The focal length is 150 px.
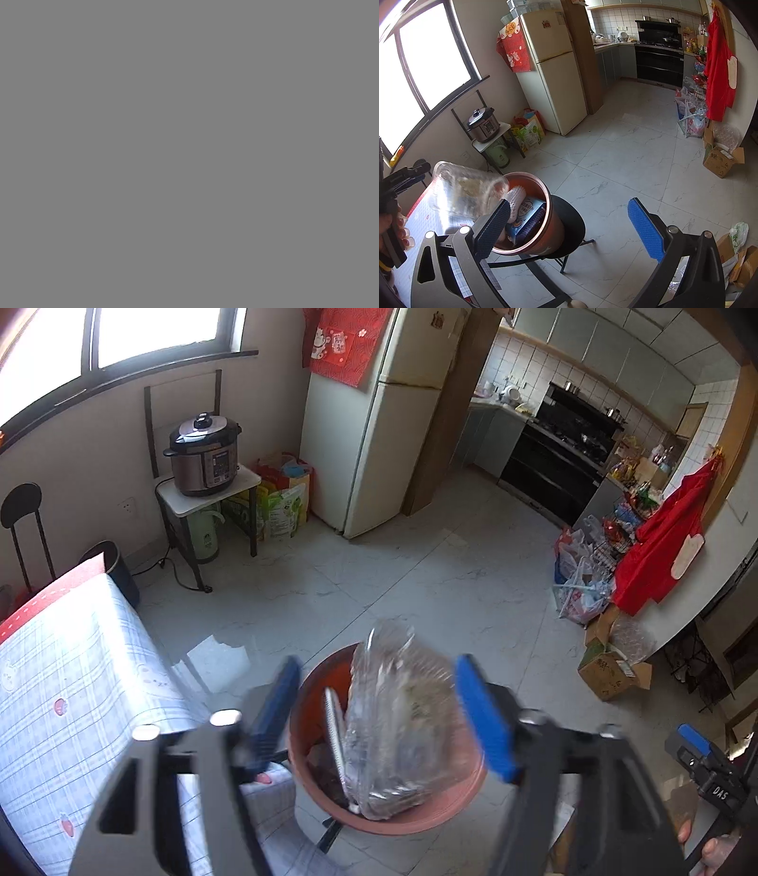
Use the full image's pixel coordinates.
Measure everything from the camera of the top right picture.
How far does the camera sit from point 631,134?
1.43 meters

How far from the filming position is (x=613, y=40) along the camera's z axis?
213.3 cm

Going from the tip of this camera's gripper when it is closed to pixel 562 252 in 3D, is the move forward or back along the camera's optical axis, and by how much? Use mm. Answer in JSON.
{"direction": "forward", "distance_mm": 356}

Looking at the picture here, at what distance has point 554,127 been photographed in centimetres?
161.3

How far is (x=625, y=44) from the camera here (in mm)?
1879

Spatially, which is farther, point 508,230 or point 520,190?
point 520,190

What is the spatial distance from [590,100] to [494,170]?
4.596ft

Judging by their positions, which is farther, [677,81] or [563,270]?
[677,81]

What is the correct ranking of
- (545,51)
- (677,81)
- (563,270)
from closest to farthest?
(563,270) < (545,51) < (677,81)

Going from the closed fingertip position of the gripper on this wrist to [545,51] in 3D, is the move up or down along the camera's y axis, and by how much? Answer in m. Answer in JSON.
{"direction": "up", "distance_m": 0.952}

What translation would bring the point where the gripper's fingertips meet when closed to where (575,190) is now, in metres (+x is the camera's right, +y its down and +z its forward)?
(0.064, 0.225, 1.024)

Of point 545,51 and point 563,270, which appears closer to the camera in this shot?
point 563,270

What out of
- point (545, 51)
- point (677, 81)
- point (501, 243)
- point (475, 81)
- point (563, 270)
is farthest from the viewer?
point (677, 81)

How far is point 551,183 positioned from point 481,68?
141.1 cm

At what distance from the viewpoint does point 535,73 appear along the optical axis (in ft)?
3.79

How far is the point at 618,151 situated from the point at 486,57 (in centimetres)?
168.6

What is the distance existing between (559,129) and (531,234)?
1306 millimetres

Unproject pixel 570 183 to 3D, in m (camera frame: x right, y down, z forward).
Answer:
(0.024, 0.212, 1.213)

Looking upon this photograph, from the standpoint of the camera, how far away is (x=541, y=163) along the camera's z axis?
4.742 ft

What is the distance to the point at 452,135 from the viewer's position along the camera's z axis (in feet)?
3.77

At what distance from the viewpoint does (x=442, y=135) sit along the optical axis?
106.1 centimetres

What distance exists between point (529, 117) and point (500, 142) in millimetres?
425

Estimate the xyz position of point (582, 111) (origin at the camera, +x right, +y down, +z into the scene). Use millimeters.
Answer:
(177, -550, 1694)

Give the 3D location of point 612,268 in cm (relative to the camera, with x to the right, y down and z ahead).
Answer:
(28.0, 68.8, 68.2)

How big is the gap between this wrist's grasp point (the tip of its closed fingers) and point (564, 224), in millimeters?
494

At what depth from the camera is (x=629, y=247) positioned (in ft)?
2.46

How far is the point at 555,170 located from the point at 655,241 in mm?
1297
